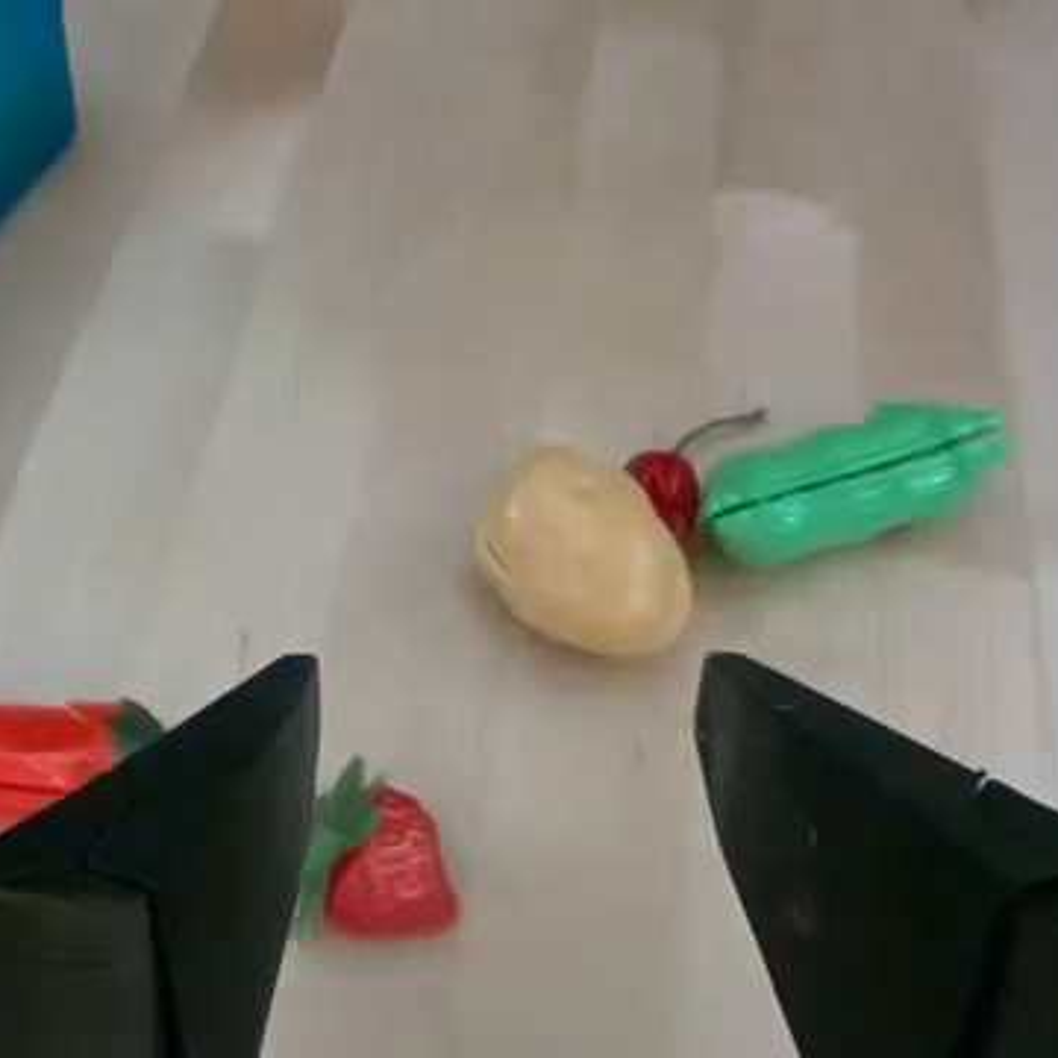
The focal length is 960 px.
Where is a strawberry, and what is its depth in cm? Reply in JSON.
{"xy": [392, 865], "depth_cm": 19.5}
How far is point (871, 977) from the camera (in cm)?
7.2
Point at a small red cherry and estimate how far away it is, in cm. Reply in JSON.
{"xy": [665, 483], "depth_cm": 24.7}
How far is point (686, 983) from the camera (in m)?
0.211
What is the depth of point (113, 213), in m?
0.306
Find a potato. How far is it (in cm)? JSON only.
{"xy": [586, 551], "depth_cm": 22.1}
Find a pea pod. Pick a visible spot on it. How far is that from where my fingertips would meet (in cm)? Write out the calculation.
Where the fingertips would meet: at (490, 705), depth ≈ 11.0 cm
Pea pod: at (853, 483), depth ≈ 23.9 cm
Ahead = object depth - fingertip depth = 23.9 - 11.0 = 12.9 cm
Right of the fingertips ≈ 10.3 cm
Down from the fingertips ≈ -3.3 cm
Distance = √(ahead² + right² + down²) = √(12.9² + 10.3² + (-3.3)²) = 16.8 cm
